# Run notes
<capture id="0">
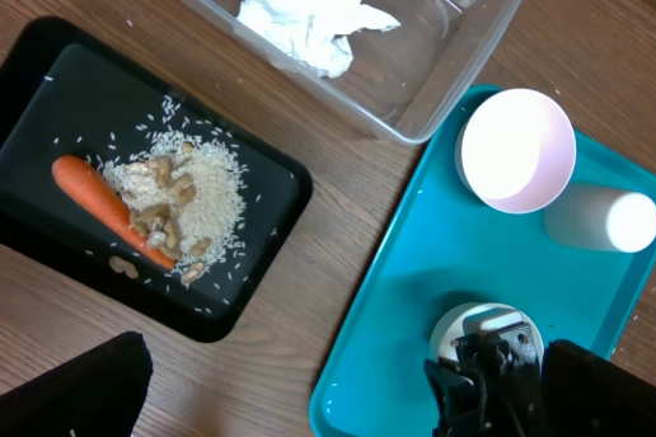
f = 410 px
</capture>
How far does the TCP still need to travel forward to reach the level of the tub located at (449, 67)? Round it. Roughly 0.33 m.
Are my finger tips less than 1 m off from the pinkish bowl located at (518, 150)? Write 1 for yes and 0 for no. 1
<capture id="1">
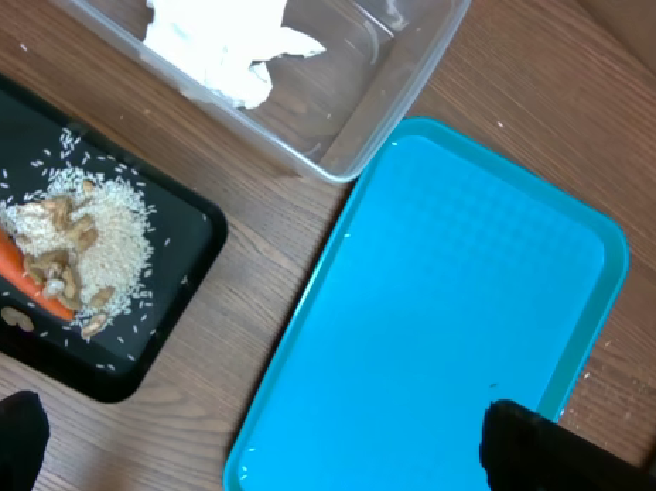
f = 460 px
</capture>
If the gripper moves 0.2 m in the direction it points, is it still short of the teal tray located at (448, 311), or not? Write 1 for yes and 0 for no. 1
